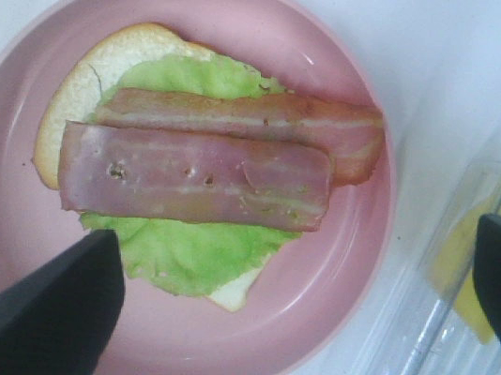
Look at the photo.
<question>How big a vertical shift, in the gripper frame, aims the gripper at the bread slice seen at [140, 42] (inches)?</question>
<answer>1.3 inches up</answer>
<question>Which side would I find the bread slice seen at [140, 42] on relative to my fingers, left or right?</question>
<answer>left</answer>
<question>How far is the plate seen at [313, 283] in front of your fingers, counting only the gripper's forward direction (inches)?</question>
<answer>4.3 inches</answer>
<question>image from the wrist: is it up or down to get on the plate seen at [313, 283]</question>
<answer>down</answer>
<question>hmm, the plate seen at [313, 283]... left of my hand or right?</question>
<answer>right</answer>
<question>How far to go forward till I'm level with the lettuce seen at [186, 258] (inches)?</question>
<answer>3.6 inches</answer>
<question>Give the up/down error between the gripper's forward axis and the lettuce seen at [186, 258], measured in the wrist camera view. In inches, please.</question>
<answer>2.6 inches down</answer>
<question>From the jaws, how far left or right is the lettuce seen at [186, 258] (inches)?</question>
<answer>1.9 inches left</answer>
